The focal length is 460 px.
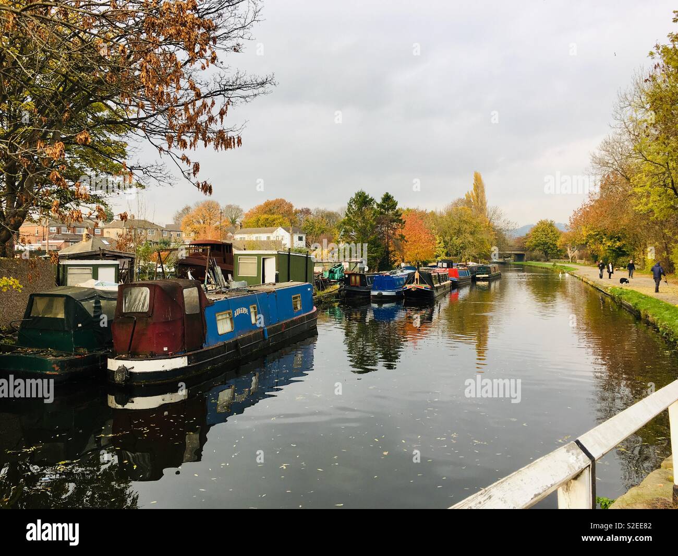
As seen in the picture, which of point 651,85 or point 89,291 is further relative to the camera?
point 651,85

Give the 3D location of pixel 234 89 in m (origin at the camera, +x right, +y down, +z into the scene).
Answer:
(-2.37, -4.29, 10.47)

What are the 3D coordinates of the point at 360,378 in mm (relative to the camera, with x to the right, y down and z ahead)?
(671, 3106, 14297)

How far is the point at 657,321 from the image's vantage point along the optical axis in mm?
20172

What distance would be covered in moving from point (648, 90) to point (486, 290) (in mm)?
21877

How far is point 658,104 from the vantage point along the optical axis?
68.8ft

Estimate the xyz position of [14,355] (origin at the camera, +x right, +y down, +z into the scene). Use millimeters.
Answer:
(-8611, 2061, 12227)

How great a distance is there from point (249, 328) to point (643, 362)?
1367cm

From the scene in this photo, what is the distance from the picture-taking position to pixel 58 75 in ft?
34.9

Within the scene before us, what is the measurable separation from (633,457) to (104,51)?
11.1 metres

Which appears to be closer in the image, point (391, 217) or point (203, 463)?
point (203, 463)

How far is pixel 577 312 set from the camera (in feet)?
90.4

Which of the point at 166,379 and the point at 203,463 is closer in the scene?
the point at 203,463

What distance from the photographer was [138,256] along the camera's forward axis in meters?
31.7

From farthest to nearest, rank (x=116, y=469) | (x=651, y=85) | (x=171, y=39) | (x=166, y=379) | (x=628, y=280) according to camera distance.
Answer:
1. (x=628, y=280)
2. (x=651, y=85)
3. (x=166, y=379)
4. (x=116, y=469)
5. (x=171, y=39)

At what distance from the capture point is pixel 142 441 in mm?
9516

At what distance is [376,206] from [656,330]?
122ft

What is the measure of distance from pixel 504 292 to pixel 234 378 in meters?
35.0

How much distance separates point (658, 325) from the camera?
1964 cm

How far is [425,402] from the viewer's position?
38.6ft

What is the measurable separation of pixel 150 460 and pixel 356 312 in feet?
73.2

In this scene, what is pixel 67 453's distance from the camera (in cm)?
893

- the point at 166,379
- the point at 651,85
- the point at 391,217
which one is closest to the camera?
the point at 166,379
